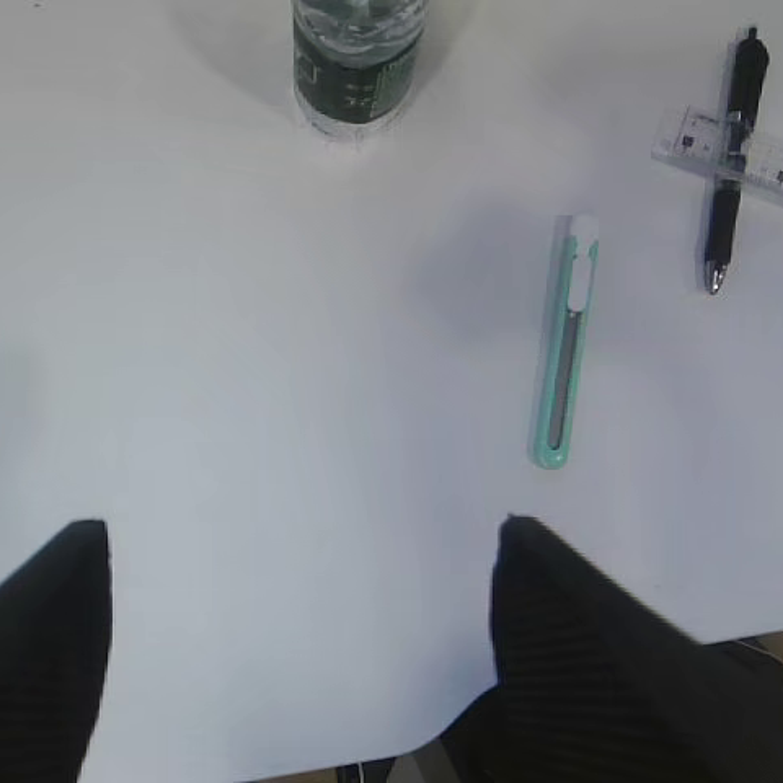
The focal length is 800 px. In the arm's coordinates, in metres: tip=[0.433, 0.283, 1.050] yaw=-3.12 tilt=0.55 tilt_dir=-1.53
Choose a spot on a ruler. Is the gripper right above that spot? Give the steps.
Ruler: at (689, 142)
Where the gripper would land: (297, 533)
Offset right in the picture ≈ 0.202 m
Offset up in the picture ≈ 0.204 m
Picture right, in the arm's axes = (cos(yaw), sin(yaw)) = (cos(-3.12), sin(-3.12)) = (-1.000, -0.022)
Picture up, in the arm's axes = (-sin(yaw), cos(yaw)) = (0.022, -1.000)
Move = offset right × picture right + offset up × picture up = 0.202 × (-1.000, -0.022) + 0.204 × (0.022, -1.000) = (-0.198, -0.208) m
Goal = tip + move = (0.433, 0.283) + (-0.198, -0.208) = (0.235, 0.075) m
Distance to move = √((-0.198)² + (-0.208)²) = 0.287 m
Lined up (within 0.02 m)? 0.287 ≥ 0.02, so no
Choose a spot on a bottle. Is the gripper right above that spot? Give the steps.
Bottle: at (356, 44)
Where the gripper would land: (297, 533)
Offset right in the picture ≈ 0.022 m
Offset up in the picture ≈ 0.203 m
Picture right, in the arm's axes = (cos(yaw), sin(yaw)) = (cos(-3.12), sin(-3.12)) = (-1.000, -0.022)
Picture up, in the arm's axes = (-sin(yaw), cos(yaw)) = (0.022, -1.000)
Move = offset right × picture right + offset up × picture up = 0.022 × (-1.000, -0.022) + 0.203 × (0.022, -1.000) = (-0.018, -0.203) m
Goal = tip + move = (0.433, 0.283) + (-0.018, -0.203) = (0.415, 0.080) m
Distance to move = √((-0.018)² + (-0.203)²) = 0.204 m
Lined up (within 0.02 m)? 0.204 ≥ 0.02, so no
